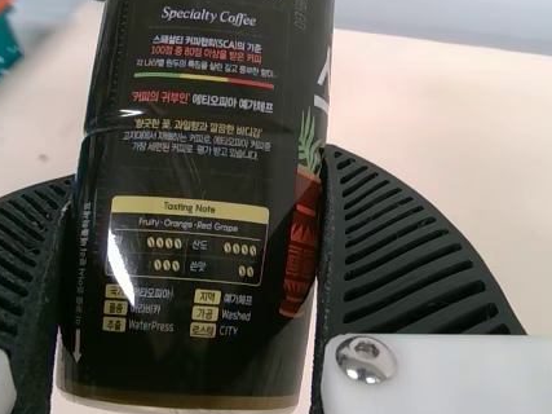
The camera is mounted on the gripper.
Please report the distance between the lens and the spot at 515,13. Report lengths in cm. Number only.
Answer:
43.2
What's the range from the camera to the spot at 436,236 in cm? Number only.
Answer:
9.5
Does the spot at 305,210 sit beyond the 26 cm mark from the camera? Return a boolean.
Answer:
false
what depth is the spot at 31,168 at
Report lengths in cm. Number only.
Answer:
40.4
Give me the depth of the spot at 190,132. Report lengths in cm. Number only.
Answer:
9.8
How far away does the spot at 432,123 sit from the point where this was shot in cm? Number only.
Answer:
37.5
